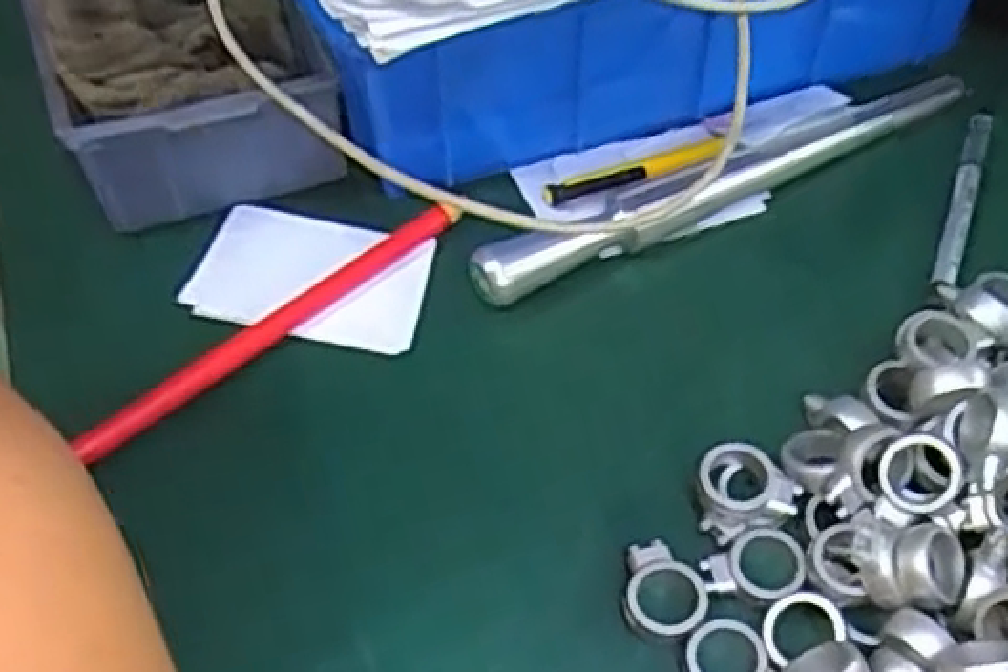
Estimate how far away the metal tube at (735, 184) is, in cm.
44.3
